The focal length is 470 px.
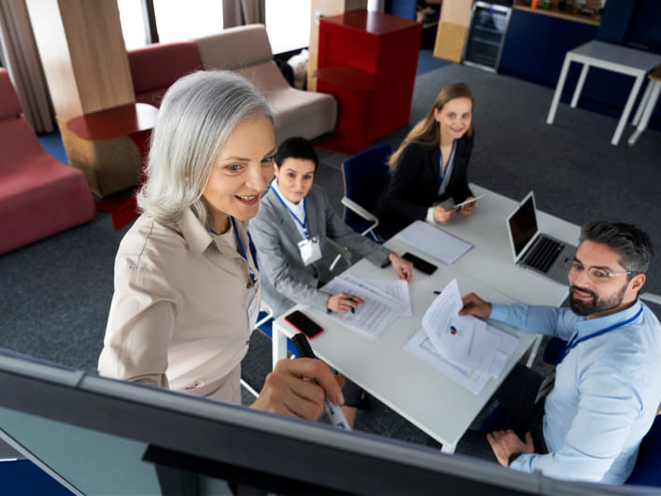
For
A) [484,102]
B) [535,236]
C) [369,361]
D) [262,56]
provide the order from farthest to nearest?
[484,102] > [262,56] > [535,236] > [369,361]

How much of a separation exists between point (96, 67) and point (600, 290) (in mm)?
3884

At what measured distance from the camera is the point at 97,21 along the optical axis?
12.0 ft

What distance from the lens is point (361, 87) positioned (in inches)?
186

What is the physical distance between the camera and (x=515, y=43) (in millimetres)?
7162

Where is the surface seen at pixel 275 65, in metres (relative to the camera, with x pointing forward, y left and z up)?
(5.39, 0.63, 2.09)

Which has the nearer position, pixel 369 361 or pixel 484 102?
pixel 369 361

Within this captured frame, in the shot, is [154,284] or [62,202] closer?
[154,284]

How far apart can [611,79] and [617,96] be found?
0.81 feet

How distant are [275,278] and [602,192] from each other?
407 centimetres

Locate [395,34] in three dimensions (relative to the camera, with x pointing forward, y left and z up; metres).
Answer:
(4.87, -0.67, 2.22)

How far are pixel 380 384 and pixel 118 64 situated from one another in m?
3.55

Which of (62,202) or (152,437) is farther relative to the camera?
(62,202)

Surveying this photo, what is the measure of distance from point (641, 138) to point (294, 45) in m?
4.81

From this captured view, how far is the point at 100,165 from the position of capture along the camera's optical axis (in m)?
4.02

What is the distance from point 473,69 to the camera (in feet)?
25.4

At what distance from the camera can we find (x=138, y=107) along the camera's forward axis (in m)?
4.04

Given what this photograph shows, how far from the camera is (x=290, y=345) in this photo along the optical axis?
220cm

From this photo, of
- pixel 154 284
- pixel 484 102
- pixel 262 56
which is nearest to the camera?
pixel 154 284

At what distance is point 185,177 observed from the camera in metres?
1.10

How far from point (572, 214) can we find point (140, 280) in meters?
4.35

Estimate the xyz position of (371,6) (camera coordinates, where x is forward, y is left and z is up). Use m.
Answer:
(8.16, -0.72, 4.22)

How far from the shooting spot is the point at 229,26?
5925mm
